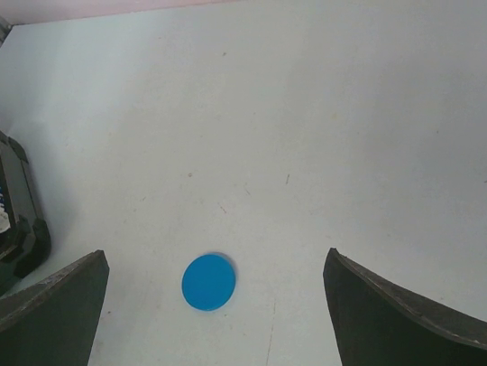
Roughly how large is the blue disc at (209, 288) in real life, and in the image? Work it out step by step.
Actual size: about 5.0 cm
Opposite edges: (209, 254), (209, 310)
Apparent size = 310 - 254 = 56 px
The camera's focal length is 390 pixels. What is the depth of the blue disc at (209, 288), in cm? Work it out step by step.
Depth = focal length * actual size / apparent size = 390 * 5.0 / 56 = 34.8 cm
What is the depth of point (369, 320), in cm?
10.7
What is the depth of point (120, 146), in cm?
46.8
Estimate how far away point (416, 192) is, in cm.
30.4
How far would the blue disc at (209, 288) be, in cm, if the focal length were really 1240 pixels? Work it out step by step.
Depth = focal length * actual size / apparent size = 1240 * 5.0 / 56 = 110.7 cm
